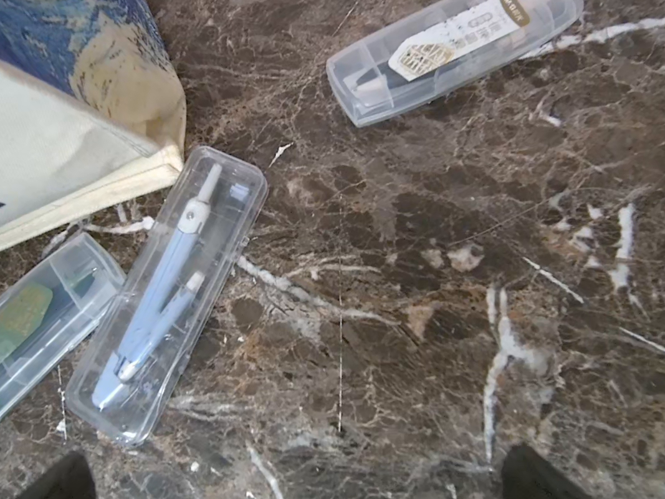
(1) how far the frosted case at pixel (x=42, y=318) from gripper fingers
Solution: about 17.5 centimeters
(2) How far in front of the tool tip does the marble at pixel (x=586, y=263) sit along the gripper's pointing direction, ignoring sideways offset?
Solution: about 10.7 centimeters
(3) how much left or right till im lined up with the marble at pixel (x=586, y=263)
Solution: 13.4 centimeters to the right
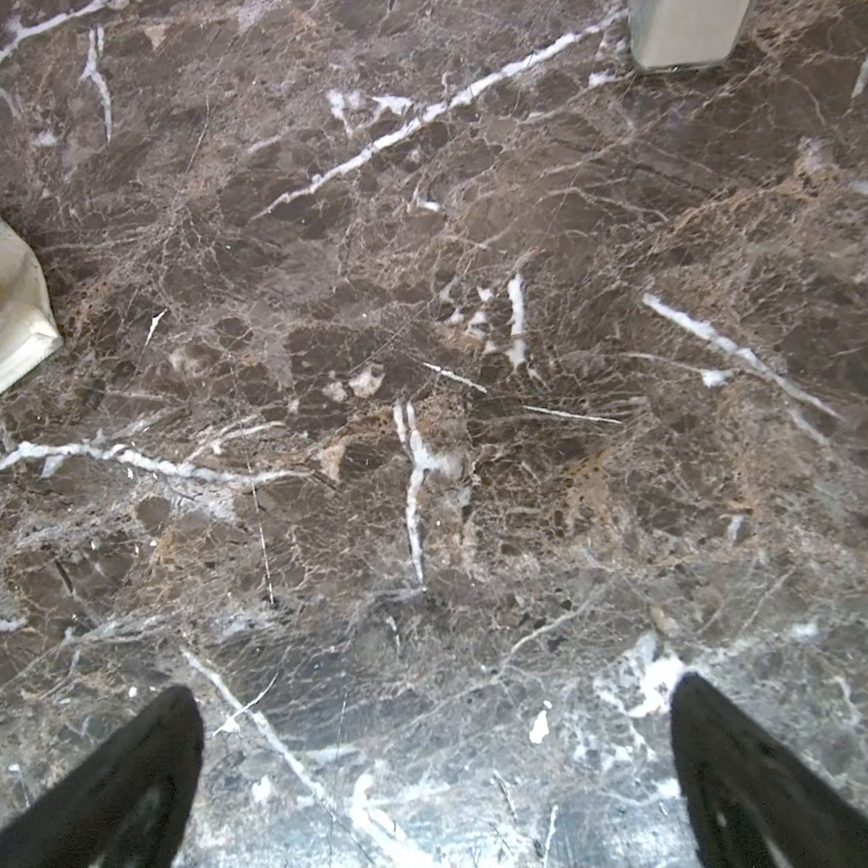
(4) how far the marble at pixel (x=582, y=330) from gripper fingers
Solution: about 15.7 centimeters
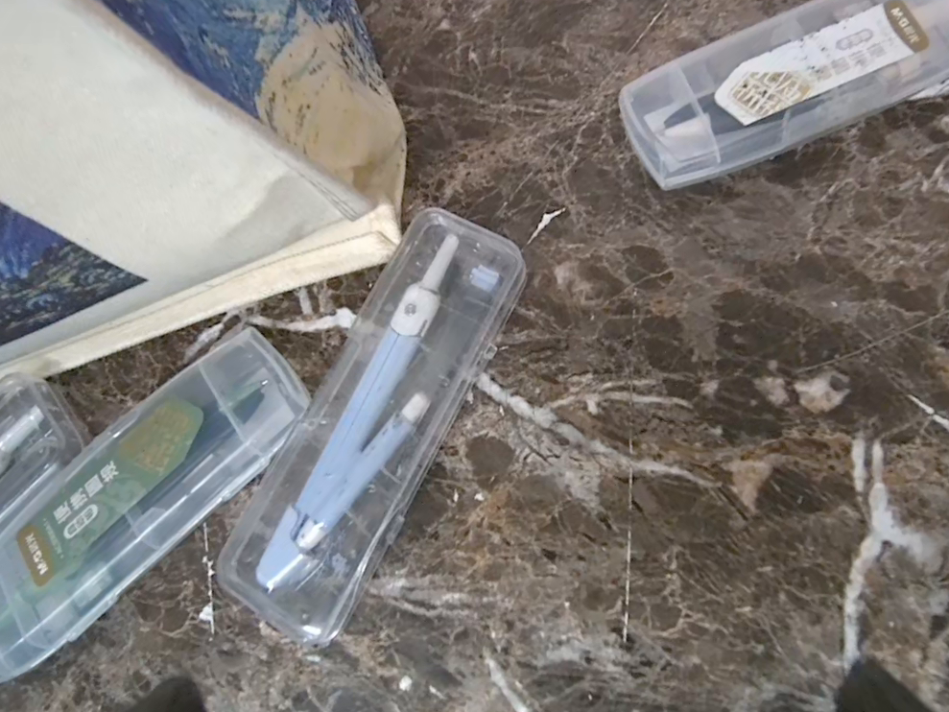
(5) how far the frosted case at pixel (x=320, y=524) from gripper fingers
Solution: about 13.0 centimeters
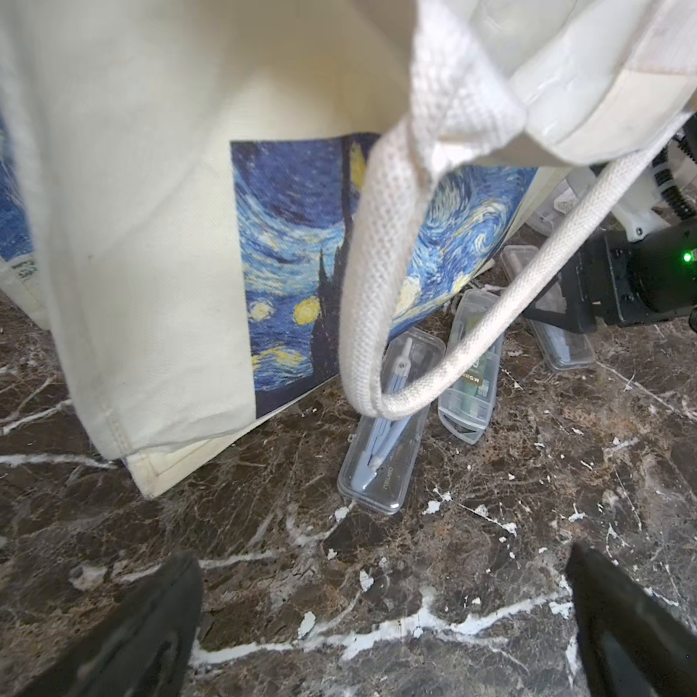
(6) how far the canvas bag at pixel (x=152, y=93) from gripper fingers
Solution: about 11.5 centimeters
